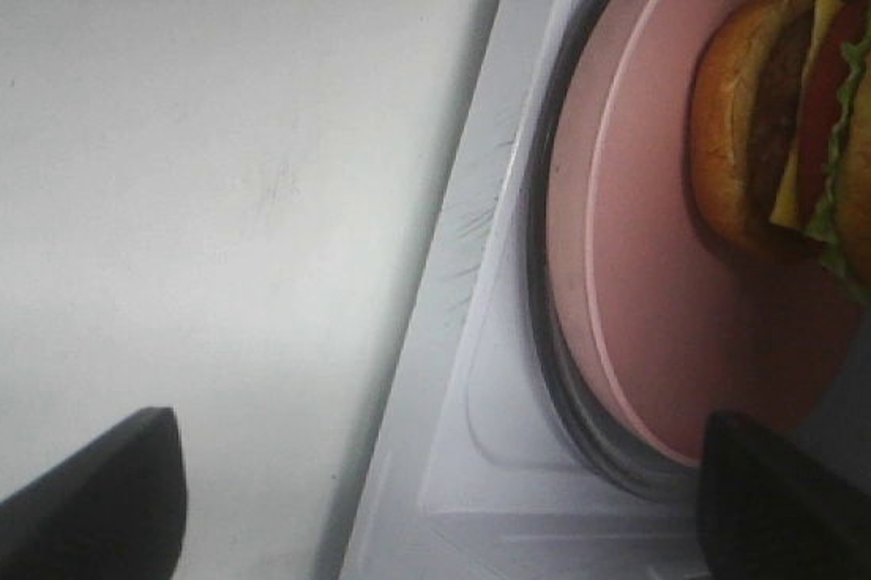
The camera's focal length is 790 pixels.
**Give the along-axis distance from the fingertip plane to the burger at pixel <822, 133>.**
about 6 in

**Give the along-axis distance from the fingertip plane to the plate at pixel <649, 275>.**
about 7 in

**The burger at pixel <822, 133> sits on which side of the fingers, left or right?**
right

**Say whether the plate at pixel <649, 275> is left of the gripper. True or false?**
false

